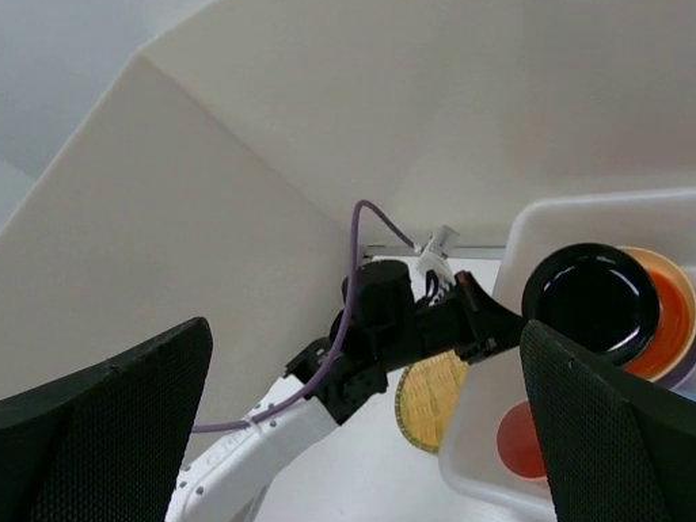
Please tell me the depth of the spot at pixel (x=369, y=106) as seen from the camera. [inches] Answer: around 28.0in
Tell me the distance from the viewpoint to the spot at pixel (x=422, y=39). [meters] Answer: around 0.567m
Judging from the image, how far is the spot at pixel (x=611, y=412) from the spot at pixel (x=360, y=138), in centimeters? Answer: around 73.1cm
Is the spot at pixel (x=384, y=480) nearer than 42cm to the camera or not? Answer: no
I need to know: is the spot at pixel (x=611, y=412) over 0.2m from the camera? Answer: no
